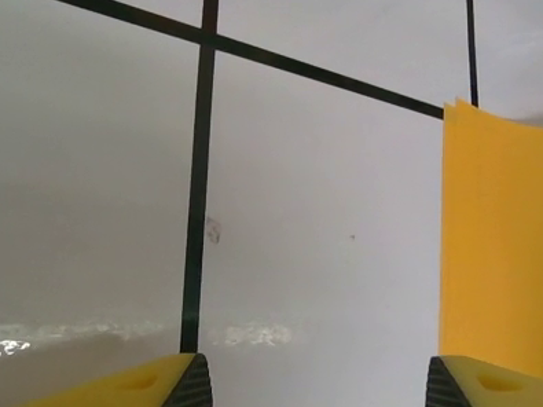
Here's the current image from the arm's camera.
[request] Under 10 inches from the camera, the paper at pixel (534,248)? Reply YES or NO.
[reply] YES.
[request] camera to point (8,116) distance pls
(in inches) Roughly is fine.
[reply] 4
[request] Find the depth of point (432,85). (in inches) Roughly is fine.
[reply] 7
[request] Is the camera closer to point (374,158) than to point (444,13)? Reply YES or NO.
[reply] YES.
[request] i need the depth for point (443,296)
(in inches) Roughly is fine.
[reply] 6
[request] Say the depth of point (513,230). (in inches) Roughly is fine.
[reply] 7
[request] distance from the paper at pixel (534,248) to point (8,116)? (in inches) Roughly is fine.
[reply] 7
